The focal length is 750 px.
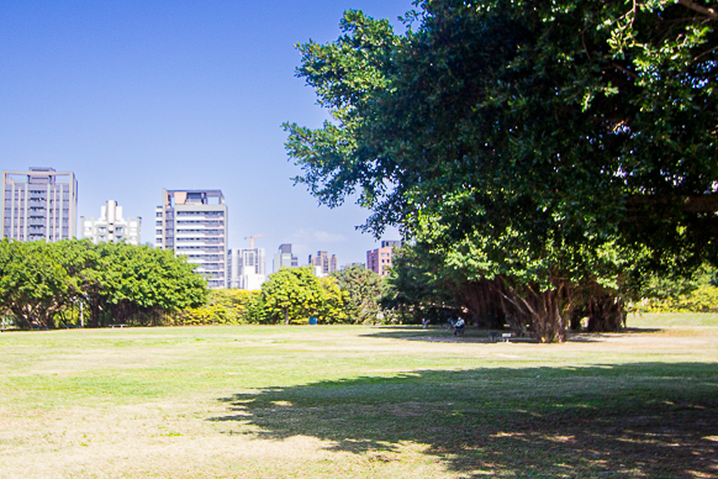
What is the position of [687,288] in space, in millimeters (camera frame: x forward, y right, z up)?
(41141, 17035, -2541)

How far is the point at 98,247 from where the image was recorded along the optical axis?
192ft

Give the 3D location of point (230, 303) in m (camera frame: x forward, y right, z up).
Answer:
(68.64, -12.05, -5.92)

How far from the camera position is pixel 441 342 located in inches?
1336

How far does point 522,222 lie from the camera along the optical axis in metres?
10.6

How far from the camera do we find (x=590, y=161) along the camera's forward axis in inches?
348

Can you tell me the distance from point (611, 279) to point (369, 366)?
42.0 feet

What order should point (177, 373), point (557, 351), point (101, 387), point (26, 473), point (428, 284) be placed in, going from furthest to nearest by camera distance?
point (428, 284), point (557, 351), point (177, 373), point (101, 387), point (26, 473)

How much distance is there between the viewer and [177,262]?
199 feet

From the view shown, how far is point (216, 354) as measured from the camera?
2523cm

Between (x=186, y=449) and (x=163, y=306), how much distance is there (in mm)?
53016

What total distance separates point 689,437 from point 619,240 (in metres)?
3.11

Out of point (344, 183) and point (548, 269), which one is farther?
point (548, 269)

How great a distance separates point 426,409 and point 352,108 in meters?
8.49

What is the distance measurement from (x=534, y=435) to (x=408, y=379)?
736 centimetres

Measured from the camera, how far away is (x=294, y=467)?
7.76m

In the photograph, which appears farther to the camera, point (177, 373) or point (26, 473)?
point (177, 373)

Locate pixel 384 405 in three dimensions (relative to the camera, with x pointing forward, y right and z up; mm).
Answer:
(12647, 400, -2781)

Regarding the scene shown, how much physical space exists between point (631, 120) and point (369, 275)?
64.2 metres

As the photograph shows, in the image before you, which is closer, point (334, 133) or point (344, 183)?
point (344, 183)

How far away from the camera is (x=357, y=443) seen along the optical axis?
9139 millimetres

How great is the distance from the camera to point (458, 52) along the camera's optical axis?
9.48 meters

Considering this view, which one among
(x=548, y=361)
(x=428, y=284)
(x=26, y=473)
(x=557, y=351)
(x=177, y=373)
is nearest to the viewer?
(x=26, y=473)
